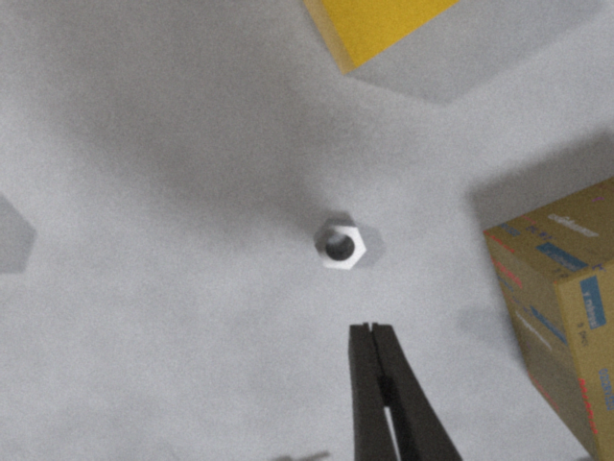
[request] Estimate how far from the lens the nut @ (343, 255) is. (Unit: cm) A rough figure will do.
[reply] 13 cm
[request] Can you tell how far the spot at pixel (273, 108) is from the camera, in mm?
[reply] 119 mm
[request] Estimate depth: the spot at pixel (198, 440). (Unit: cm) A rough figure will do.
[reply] 17 cm
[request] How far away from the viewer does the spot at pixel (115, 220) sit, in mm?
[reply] 132 mm
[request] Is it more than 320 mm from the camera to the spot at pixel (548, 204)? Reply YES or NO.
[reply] NO
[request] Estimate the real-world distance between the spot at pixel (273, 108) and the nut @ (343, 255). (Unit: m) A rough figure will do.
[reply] 0.06 m
